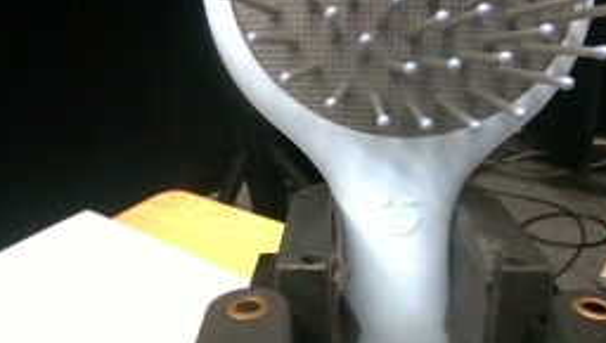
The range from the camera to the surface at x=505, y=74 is 3.3 inches.
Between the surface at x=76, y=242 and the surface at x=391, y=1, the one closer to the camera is the surface at x=391, y=1.
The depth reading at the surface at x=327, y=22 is 3.3 inches.
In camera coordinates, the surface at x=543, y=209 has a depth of 63.3 inches.
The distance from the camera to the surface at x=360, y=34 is 3.4 inches.
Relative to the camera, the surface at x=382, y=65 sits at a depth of 3.4 inches.
